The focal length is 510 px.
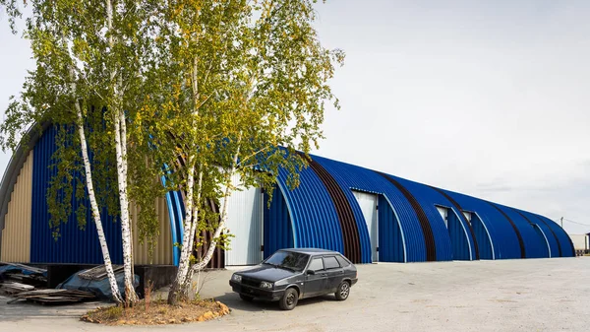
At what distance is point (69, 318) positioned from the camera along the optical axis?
11.6 meters

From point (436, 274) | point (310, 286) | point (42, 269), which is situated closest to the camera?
point (310, 286)

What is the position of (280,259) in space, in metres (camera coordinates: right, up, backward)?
(-0.40, -2.63, -14.38)

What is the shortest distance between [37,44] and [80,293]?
264 inches

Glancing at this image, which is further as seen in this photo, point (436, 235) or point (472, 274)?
point (436, 235)

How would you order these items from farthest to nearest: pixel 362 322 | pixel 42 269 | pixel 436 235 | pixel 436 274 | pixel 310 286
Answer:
pixel 436 235 → pixel 436 274 → pixel 42 269 → pixel 310 286 → pixel 362 322

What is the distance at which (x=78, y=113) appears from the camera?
12.3 m

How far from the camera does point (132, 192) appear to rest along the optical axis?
12.5 metres

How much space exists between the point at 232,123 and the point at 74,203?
11.1 m

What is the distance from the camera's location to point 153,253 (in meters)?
16.9

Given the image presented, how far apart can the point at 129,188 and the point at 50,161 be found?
1080 centimetres

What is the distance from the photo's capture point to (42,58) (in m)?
11.7

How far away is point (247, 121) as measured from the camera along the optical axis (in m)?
12.5

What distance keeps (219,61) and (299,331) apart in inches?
267

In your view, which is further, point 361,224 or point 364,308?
point 361,224

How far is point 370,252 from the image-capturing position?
24188mm

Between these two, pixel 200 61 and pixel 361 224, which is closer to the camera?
pixel 200 61

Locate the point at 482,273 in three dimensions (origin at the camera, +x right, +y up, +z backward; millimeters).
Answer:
(8824, -5049, -24016)

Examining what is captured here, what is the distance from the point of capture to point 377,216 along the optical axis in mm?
27812

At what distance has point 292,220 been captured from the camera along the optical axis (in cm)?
1980

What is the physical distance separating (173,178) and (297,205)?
28.1 ft

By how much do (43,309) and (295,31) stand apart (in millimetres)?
9615

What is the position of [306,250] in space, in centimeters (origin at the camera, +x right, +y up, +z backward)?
(33, -244, -1468)
